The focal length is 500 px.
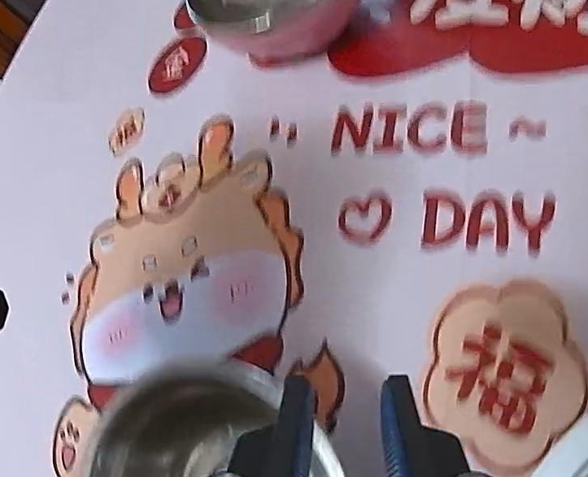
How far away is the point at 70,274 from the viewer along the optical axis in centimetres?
35.1

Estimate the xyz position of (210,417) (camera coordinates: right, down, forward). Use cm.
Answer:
(-4.4, 9.1, 24.2)

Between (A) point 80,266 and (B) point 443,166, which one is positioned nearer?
(B) point 443,166

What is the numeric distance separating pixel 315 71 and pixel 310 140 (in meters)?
0.06

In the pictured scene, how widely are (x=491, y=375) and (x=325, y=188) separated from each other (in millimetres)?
139

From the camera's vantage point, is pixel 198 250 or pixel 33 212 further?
pixel 33 212

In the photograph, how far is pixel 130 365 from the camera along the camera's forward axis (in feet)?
0.99

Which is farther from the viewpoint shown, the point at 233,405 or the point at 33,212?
the point at 33,212

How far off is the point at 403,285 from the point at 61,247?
0.879 feet

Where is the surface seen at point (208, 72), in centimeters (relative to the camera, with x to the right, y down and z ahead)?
(-6.7, -12.7, 36.4)

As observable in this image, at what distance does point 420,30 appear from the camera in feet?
0.99

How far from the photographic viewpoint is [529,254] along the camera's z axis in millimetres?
229

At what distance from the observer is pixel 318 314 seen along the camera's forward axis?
263mm

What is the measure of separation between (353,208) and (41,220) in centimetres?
27.3

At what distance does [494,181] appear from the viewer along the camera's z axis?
249 mm

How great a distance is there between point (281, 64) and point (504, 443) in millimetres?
279

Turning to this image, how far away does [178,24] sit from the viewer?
40.6cm

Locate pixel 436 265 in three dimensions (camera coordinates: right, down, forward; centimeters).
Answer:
(7.3, 1.4, 24.7)

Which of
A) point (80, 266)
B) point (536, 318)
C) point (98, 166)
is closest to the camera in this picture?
point (536, 318)

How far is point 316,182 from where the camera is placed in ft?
0.96

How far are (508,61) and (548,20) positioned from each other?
1.84 inches

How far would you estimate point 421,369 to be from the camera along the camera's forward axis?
233 mm

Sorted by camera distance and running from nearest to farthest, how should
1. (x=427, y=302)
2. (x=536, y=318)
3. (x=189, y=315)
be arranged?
(x=536, y=318)
(x=427, y=302)
(x=189, y=315)
